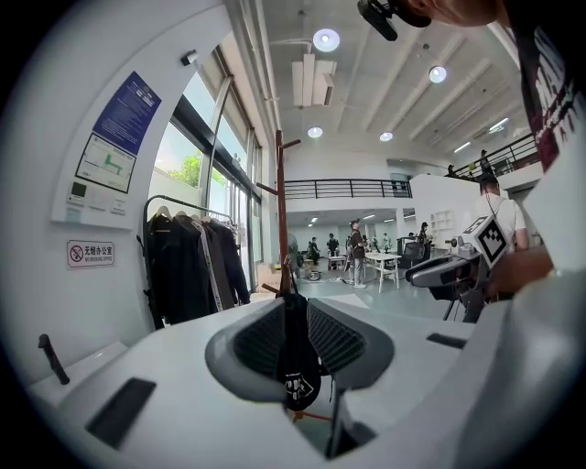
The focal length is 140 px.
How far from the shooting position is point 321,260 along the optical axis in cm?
544.4

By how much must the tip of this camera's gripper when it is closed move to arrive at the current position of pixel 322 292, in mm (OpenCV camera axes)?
(615, 1305, 2842)

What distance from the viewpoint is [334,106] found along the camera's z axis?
11.475 feet

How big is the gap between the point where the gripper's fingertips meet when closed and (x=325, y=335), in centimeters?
4.0

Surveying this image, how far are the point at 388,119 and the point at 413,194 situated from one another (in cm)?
326.0

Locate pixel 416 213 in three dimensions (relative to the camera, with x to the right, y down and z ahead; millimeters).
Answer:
(5060, -793, 4678)

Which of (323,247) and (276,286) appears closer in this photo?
(276,286)

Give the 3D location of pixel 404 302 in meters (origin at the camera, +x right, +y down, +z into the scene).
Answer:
(1.941, 1.249, 1.929)

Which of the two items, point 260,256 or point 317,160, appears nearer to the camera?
point 260,256

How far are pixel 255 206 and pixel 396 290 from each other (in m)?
4.126

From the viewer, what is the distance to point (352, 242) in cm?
323.9

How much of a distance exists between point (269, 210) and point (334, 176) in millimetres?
2909

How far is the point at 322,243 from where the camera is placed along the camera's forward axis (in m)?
5.557

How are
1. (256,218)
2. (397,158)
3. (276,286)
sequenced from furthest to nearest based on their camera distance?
(397,158), (256,218), (276,286)

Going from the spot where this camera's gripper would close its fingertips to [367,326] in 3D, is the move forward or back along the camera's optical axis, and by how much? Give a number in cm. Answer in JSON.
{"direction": "back", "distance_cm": 5.7}

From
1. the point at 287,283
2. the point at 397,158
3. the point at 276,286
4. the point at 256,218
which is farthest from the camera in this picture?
the point at 397,158

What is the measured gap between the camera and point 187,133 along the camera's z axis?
1.102 metres

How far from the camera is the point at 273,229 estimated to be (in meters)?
4.430

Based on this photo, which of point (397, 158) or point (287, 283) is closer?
point (287, 283)

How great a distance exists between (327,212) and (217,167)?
402.3cm

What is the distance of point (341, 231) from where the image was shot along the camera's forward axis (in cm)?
556.7

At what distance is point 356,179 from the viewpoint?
498.1 cm

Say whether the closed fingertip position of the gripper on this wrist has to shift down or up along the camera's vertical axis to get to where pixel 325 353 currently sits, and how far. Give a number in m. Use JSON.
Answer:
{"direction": "down", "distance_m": 0.022}

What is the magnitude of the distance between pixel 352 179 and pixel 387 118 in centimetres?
290.3

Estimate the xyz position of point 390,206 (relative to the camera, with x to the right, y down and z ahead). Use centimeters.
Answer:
(384.9, -106.3, 489.8)

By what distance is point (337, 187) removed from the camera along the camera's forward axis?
16.631 ft

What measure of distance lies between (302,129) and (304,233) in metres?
4.167
